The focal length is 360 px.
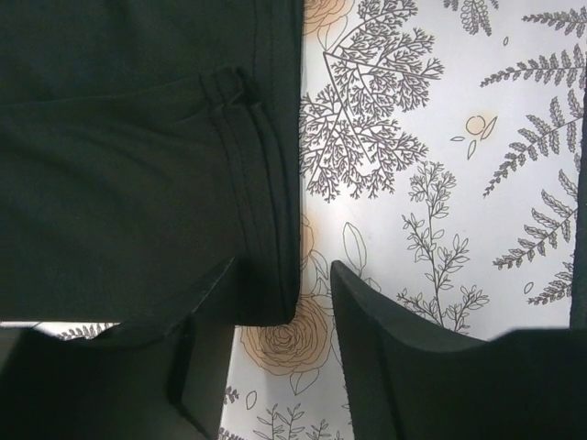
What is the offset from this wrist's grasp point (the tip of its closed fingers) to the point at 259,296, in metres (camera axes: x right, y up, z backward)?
(-0.010, -0.014, -0.007)

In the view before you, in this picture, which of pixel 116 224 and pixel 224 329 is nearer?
pixel 224 329

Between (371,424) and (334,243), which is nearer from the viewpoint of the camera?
(371,424)

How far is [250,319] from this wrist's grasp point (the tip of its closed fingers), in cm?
2.9

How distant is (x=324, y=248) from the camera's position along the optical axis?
0.503 feet

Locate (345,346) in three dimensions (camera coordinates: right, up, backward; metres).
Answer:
(0.019, -0.039, -0.115)

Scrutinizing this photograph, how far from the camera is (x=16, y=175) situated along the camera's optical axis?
0.171m

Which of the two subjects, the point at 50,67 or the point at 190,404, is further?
the point at 50,67

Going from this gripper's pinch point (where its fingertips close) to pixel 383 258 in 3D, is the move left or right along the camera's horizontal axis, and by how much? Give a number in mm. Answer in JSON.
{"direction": "right", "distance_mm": 42}

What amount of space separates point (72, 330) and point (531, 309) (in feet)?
0.670

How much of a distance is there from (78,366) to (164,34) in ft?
0.507

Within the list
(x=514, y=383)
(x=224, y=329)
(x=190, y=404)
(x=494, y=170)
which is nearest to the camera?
(x=514, y=383)

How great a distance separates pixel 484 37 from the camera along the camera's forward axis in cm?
13.9

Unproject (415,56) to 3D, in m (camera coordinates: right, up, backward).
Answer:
(0.052, 0.067, -0.143)

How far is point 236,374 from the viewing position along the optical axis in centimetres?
16.2

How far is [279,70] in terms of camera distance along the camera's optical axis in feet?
0.495

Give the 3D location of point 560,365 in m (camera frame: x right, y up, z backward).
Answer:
(0.024, -0.012, -0.031)

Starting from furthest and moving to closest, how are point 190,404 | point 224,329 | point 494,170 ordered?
point 494,170, point 224,329, point 190,404

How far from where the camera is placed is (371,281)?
0.496ft

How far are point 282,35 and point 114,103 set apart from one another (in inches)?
3.16

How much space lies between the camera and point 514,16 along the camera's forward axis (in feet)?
0.450

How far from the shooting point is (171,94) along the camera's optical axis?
0.156m

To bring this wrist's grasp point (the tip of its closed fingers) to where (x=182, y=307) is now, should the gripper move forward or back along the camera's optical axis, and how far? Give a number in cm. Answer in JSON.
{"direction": "back", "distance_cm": 5.8}

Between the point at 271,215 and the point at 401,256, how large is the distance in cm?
5.7

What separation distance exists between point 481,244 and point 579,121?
0.058 metres

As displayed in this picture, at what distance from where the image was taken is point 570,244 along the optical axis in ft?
0.455

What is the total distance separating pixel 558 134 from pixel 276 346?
142 mm
